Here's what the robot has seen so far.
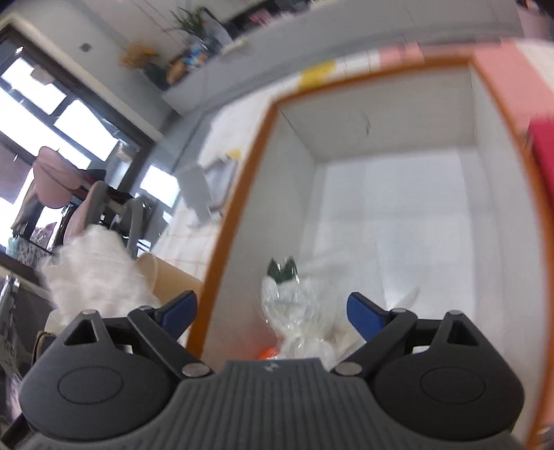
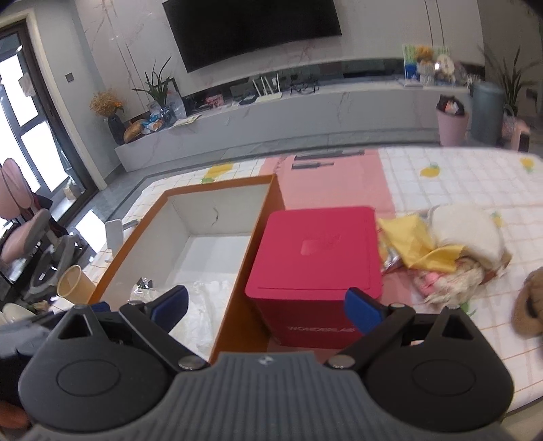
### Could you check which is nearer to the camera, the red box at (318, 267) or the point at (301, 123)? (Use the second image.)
The red box at (318, 267)

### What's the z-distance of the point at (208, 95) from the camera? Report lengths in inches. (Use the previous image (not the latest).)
73.9 inches

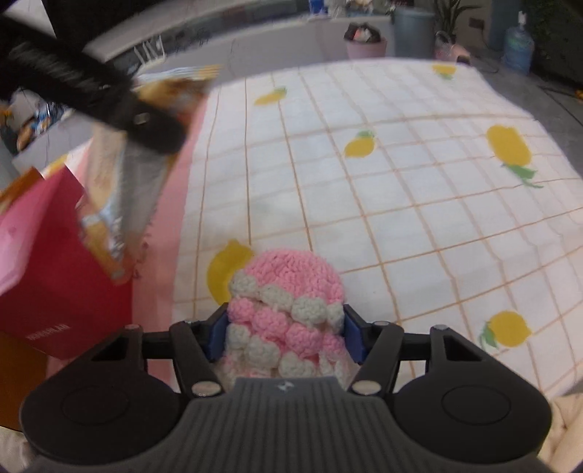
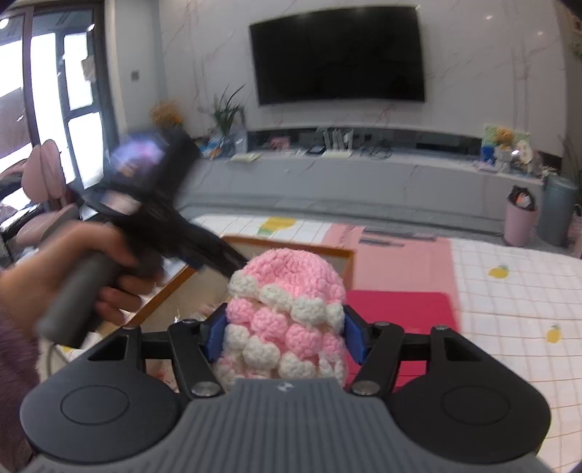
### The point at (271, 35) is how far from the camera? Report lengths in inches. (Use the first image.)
51.1 inches

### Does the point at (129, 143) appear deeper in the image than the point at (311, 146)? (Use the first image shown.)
Yes

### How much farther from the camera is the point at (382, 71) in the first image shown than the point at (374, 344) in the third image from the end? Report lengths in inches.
4.6 inches

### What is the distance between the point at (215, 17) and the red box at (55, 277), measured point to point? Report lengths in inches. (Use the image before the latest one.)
71.0 inches

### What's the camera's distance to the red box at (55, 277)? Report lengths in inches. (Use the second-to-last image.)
4.9 inches

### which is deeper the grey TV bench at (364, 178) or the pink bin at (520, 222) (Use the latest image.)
The grey TV bench

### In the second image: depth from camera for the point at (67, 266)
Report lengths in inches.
49.9 inches

